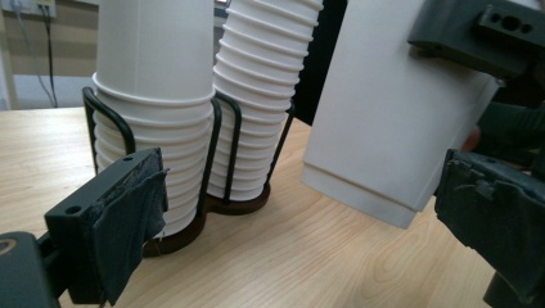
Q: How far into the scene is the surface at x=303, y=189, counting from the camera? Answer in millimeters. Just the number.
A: 398
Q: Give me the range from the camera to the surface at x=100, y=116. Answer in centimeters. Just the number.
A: 19
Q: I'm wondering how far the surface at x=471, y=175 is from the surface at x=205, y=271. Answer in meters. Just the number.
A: 0.22
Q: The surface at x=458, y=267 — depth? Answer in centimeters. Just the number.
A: 33
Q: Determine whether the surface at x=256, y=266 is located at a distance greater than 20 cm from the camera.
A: Yes.
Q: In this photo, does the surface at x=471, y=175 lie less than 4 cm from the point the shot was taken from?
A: No.
